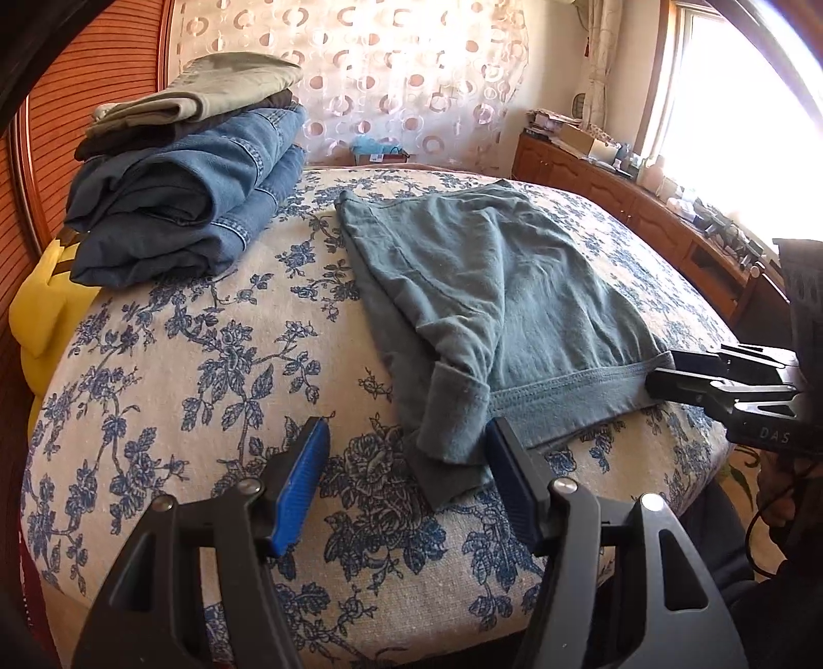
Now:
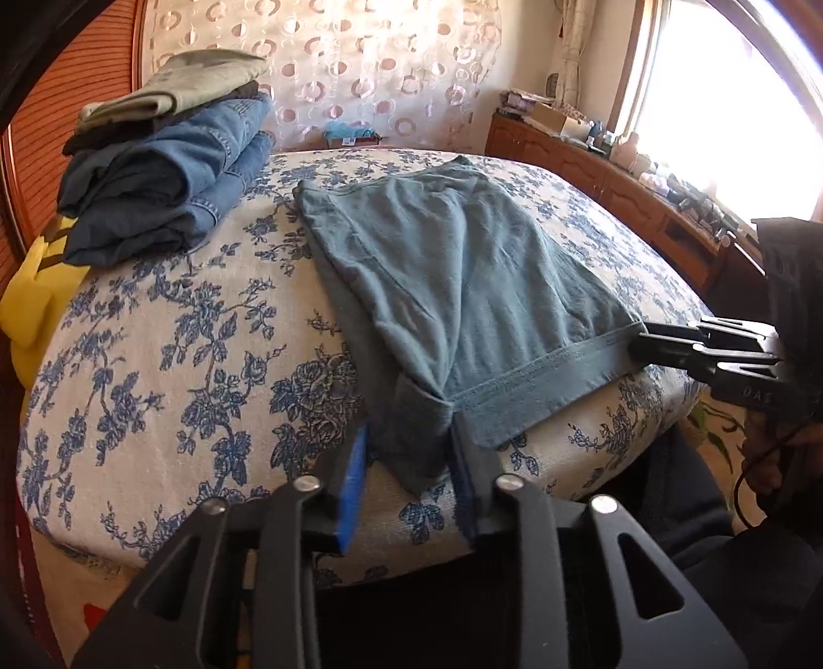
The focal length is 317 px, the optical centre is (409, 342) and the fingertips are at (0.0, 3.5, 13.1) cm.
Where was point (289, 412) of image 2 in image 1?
[344, 497]
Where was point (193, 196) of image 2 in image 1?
[220, 216]
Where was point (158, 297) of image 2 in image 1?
[178, 334]
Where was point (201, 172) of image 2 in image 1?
[229, 189]
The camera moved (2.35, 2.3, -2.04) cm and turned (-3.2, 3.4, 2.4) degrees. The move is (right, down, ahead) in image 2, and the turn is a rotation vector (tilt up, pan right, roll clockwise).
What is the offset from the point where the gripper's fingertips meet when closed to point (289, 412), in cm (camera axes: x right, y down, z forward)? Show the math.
Same point in image 1: (344, 497)
Lens distortion: too large to triangulate
Depth by eye ≈ 13.0 cm
Right of the camera ≈ -5.2 cm
Down from the camera ≈ 3.1 cm
From the fingertips = (right, down, depth) - fingertips = (-5.2, 3.1, 13.0) - (0.0, 3.5, 13.1) = (-5.2, -0.4, -0.1) cm
Between the fingers? no
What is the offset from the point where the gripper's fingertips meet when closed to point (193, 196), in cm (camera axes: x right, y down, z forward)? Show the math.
Same point in image 1: (220, 216)
Lens distortion: too large to triangulate
Depth by eye ≈ 18.7 cm
Right of the camera ≈ -16.9 cm
Down from the camera ≈ -11.4 cm
From the fingertips = (right, down, depth) - fingertips = (-16.9, -11.4, 18.7) - (0.0, 3.5, 13.1) = (-16.9, -14.9, 5.6) cm
Between the fingers? no
